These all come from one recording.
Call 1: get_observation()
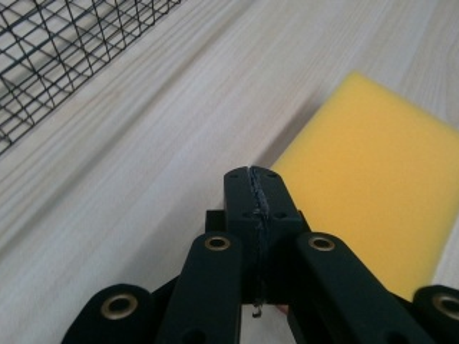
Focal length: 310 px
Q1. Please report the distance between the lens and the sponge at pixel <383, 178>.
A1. 0.137 m

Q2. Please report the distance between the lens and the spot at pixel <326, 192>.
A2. 0.122 m

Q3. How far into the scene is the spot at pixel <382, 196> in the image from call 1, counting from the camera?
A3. 0.133 m

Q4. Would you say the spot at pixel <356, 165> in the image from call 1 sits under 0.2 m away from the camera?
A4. yes

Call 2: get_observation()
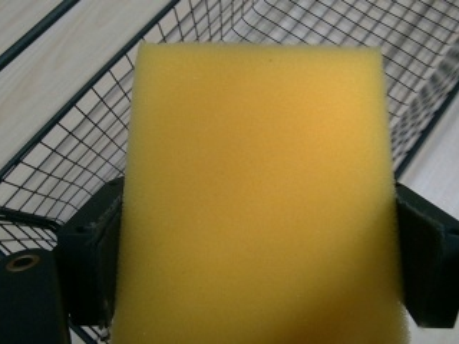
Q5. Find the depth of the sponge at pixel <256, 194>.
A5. 0.073 m

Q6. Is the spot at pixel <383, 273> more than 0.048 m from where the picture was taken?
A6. yes

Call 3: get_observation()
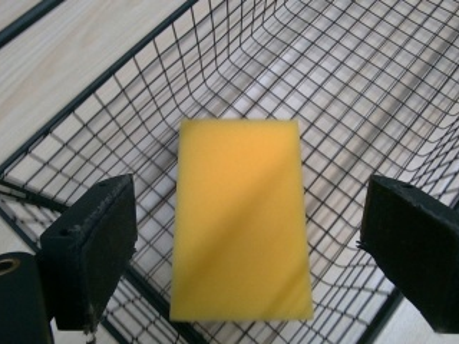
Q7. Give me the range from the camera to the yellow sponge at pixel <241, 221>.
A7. 0.160 m

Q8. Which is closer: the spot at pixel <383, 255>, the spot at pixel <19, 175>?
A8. the spot at pixel <383, 255>

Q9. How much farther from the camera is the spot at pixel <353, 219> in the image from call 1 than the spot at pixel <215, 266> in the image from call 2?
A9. 0.050 m

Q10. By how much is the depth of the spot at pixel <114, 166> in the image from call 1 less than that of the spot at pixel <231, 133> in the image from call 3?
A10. 0.027 m

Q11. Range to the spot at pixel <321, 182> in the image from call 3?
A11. 0.202 m

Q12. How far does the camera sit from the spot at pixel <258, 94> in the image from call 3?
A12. 0.221 m

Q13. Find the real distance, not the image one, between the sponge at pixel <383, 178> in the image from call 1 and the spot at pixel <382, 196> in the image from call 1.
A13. 0.009 m

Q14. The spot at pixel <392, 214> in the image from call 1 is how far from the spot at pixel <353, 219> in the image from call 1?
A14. 0.022 m

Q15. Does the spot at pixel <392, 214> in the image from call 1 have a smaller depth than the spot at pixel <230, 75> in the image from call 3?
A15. yes

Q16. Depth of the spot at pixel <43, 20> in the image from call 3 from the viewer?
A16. 0.238 m

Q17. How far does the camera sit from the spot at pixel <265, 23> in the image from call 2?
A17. 0.255 m

